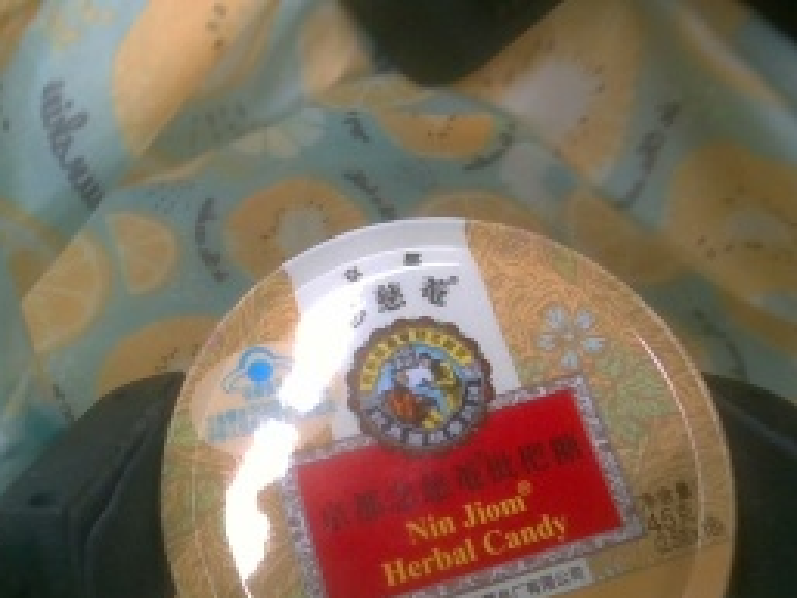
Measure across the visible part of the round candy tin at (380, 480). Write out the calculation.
True size ≈ 6.2 cm
Edge pixels: (165, 480), (730, 480)
Size in pixels = 730 - 165 = 565 px
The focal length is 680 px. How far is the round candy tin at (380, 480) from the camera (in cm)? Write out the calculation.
Depth = focal length × true size / size in pixels = 680 × 6.2 / 565 = 7.5 cm
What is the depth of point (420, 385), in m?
0.075
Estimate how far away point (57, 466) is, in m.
0.070
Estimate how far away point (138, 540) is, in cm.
7.4
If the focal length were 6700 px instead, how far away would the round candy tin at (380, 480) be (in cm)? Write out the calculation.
Depth = focal length × true size / size in pixels = 6700 × 6.2 / 565 = 73.5 cm
